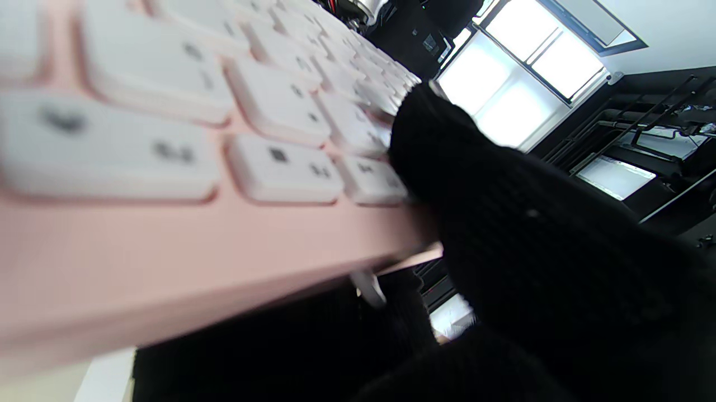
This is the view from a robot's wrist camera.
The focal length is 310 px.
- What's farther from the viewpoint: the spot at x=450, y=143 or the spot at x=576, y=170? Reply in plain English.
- The spot at x=576, y=170 is further away.
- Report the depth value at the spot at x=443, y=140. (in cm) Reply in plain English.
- It's roughly 8.4 cm from the lens.
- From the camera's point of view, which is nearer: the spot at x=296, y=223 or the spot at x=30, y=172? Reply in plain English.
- It's the spot at x=30, y=172.
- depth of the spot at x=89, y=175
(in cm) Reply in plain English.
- Maybe 4.5 cm.
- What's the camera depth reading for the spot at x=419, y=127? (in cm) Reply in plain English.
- Its depth is about 8.9 cm.
